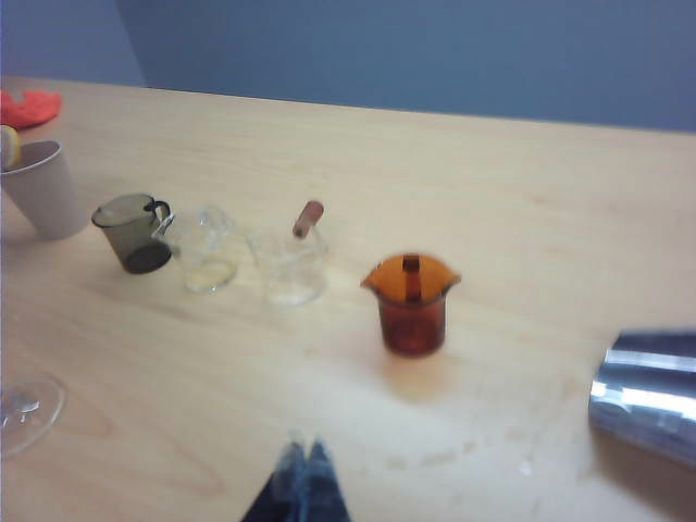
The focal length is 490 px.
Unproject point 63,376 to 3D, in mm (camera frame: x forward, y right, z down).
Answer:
(399, -233, 94)

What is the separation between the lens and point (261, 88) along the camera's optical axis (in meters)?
2.257

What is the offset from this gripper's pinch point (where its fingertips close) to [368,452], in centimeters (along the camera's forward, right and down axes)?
(22.0, 1.8, 8.6)

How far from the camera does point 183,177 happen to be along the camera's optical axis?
2.121 feet

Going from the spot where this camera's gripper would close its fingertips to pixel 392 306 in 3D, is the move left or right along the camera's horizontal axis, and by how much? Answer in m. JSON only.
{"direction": "right", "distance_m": 0.035}

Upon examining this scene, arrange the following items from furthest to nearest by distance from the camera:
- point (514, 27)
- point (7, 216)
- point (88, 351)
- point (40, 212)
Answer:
1. point (514, 27)
2. point (7, 216)
3. point (40, 212)
4. point (88, 351)

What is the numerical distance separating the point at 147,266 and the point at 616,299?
423 mm

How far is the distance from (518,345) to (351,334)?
127mm

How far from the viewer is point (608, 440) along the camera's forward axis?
303mm

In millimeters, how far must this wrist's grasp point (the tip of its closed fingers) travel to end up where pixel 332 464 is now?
236

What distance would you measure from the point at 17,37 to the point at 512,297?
2.375 m

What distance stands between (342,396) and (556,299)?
19.1cm

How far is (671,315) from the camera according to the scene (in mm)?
374

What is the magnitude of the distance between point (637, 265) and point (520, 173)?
181mm

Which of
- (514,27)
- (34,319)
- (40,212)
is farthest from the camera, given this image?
(514,27)

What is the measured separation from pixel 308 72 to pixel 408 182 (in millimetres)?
1674

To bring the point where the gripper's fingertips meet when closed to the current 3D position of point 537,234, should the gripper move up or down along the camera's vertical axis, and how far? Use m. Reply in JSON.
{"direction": "up", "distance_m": 0.061}

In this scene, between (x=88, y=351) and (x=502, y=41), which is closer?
(x=88, y=351)

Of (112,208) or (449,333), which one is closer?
(449,333)

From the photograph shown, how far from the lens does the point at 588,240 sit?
45.4 centimetres

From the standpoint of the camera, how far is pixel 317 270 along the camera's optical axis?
465 millimetres

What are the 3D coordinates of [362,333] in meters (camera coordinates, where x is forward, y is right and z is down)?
(0.397, 0.007, 0.059)

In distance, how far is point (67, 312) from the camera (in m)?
0.460

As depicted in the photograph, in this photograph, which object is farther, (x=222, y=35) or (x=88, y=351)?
(x=222, y=35)

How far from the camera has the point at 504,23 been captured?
159.1cm

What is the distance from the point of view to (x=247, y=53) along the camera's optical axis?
2.175 meters

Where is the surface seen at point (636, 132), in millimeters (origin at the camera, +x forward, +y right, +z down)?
(601, 342, -154)
